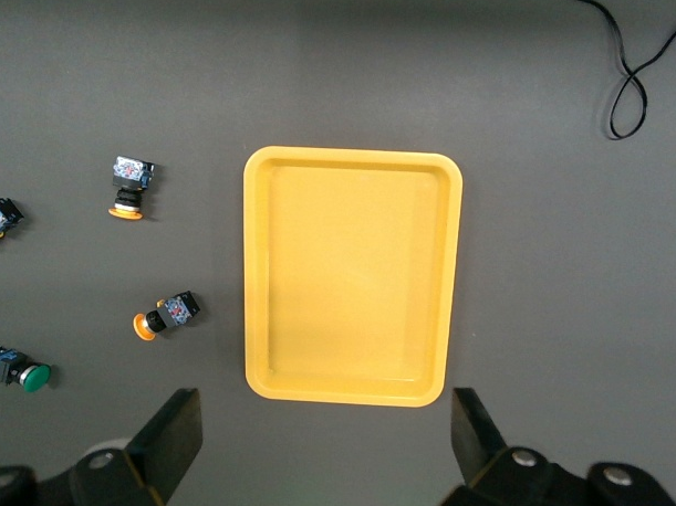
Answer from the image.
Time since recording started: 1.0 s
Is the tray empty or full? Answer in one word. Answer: Empty
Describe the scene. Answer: A yellow tray with rounded corners sits on a plain grey surface. To its left are several small dark devices, some with orange round ends and one with a green round end. A looped black cable lies at the upper right, and dark gripper parts show along the bottom edge.
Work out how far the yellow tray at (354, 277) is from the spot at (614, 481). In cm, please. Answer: 47.9cm
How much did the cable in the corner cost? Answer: I can't tell the cable's price from a photo.
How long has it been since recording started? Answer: It has been 1.0 s since recording started.
